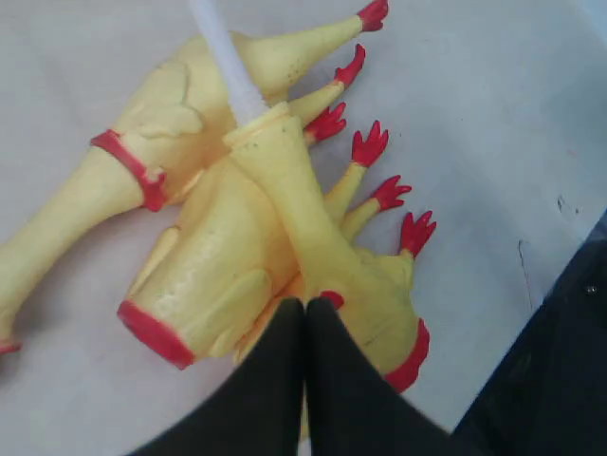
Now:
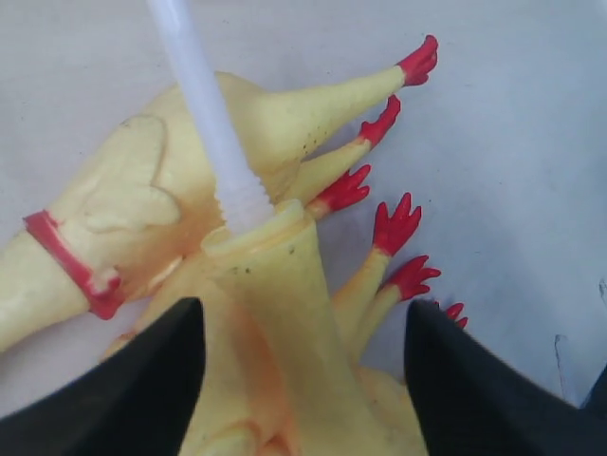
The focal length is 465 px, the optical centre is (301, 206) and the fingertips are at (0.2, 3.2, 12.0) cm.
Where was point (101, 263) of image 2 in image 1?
[152, 162]
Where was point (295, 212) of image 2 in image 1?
[283, 107]
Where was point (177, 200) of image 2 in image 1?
[201, 115]
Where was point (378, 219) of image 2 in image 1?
[355, 144]
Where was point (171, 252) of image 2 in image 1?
[197, 161]
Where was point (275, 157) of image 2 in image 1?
[267, 83]
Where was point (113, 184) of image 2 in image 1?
[155, 106]
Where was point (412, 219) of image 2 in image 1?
[381, 140]
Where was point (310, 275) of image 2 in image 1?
[299, 150]
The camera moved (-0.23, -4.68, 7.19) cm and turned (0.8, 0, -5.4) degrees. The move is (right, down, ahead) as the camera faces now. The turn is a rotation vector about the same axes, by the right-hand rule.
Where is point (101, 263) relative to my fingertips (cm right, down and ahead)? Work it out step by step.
In image 1: (152, 162)
Lens distortion: small
Without the rotation = (152, 162) rotated by (-0.8, 0, 5.4) degrees = (157, 155)
Disparity in y = 155 - 263 = -108 px
Pixels from centre = 155 - 206 = -51 px
Depth = (focal length * move down - pixels from centre * move ahead) / disparity = (465 * (-4.68) - (-51) * 7.19) / (-108) = (-2176.2 - (-366.69)) / (-108) = -1809.51 / (-108) = 16.8 cm
Right of the camera = (x - centre x) * depth / focal length = (101 - 301) * 16.8 / 465 = -7.2 cm
Down from the camera = (y - centre y) * depth / focal length = (263 - 206) * 16.8 / 465 = 2.1 cm
Offset = (right, down, depth) - fingertips = (-7.2, 2.1, 16.8) - (0.2, 3.2, 12.0) = (-7.4, -1.1, 4.8) cm
Is that point where the fingertips would close? no
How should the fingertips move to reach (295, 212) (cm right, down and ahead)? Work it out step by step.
In image 1: (283, 107)
Lens distortion: small
Without the rotation = (283, 107) rotated by (-0.8, 0, 5.4) degrees = (292, 113)
Disparity in y = 113 - 212 = -99 px
Pixels from centre = 113 - 206 = -93 px
Depth = (focal length * move down - pixels from centre * move ahead) / disparity = (465 * (-4.68) - (-93) * 7.19) / (-99) = (-2176.2 - (-668.67)) / (-99) = -1507.53 / (-99) = 15.2 cm
Right of the camera = (x - centre x) * depth / focal length = (295 - 301) * 15.2 / 465 = -0.2 cm
Down from the camera = (y - centre y) * depth / focal length = (212 - 206) * 15.2 / 465 = 0.2 cm
Offset = (right, down, depth) - fingertips = (-0.2, 0.2, 15.2) - (0.2, 3.2, 12.0) = (-0.4, -3.0, 3.2) cm
Is that point where the fingertips would close? no
